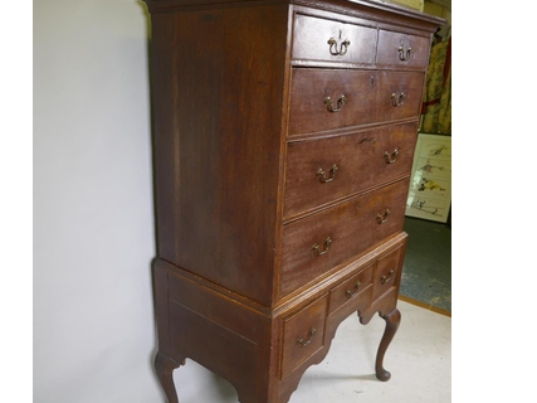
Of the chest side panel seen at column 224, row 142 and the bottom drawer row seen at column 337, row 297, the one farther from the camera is the bottom drawer row.
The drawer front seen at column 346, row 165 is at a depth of 7.0 feet.
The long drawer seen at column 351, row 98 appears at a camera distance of 6.7 feet.
